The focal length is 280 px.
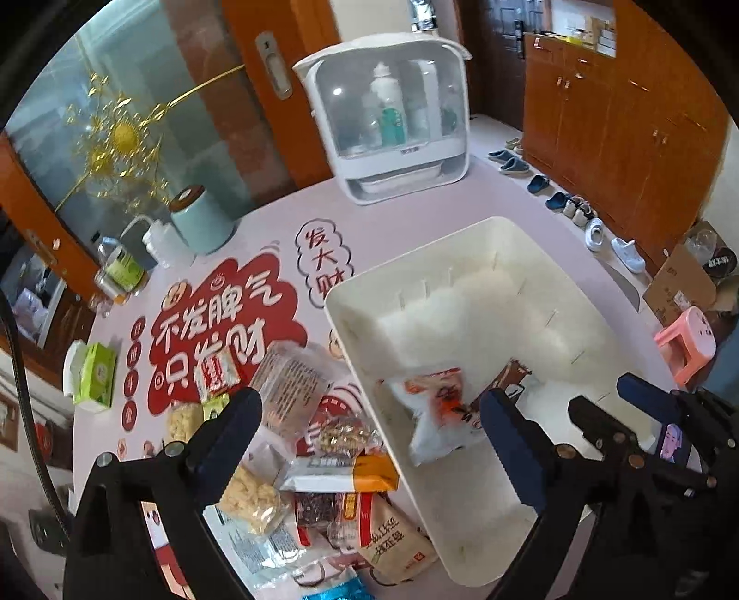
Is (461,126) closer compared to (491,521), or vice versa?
(491,521)

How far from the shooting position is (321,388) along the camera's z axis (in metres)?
0.312

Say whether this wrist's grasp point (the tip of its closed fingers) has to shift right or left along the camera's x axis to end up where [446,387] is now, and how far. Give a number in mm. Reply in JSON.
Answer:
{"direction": "right", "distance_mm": 71}

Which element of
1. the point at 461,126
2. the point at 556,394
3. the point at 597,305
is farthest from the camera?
the point at 461,126

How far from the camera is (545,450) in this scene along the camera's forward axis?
67mm

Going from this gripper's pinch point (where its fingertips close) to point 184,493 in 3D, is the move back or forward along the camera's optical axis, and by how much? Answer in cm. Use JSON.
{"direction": "back", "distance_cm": 8.0}

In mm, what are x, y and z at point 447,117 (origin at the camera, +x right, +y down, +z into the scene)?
(135, -329, 384)

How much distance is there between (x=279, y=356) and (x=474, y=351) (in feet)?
0.748

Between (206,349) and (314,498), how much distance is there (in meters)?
0.292

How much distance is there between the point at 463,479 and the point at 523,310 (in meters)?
0.220

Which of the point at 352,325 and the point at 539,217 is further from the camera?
the point at 539,217

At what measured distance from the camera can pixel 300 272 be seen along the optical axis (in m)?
0.448

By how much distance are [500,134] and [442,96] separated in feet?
8.021

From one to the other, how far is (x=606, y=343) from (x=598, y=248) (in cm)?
147.2

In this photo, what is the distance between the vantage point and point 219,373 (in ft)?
1.159

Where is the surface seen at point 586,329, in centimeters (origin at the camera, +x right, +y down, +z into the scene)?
(23.6, 1.8, 23.9)

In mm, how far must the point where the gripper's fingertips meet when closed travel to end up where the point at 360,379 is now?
117

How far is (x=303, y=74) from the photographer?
31.5cm

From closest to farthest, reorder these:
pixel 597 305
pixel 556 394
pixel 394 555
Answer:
1. pixel 394 555
2. pixel 556 394
3. pixel 597 305

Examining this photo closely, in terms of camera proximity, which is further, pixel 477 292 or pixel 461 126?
pixel 461 126

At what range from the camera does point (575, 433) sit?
0.233 m

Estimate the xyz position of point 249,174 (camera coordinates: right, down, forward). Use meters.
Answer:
(-0.277, -0.325, 0.569)

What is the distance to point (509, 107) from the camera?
200.5 cm

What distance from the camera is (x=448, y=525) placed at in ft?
0.718

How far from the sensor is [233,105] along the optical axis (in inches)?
16.70

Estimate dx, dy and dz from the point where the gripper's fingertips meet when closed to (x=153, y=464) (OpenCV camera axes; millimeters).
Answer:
(-63, 10, -74)

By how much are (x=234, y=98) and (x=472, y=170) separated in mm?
525
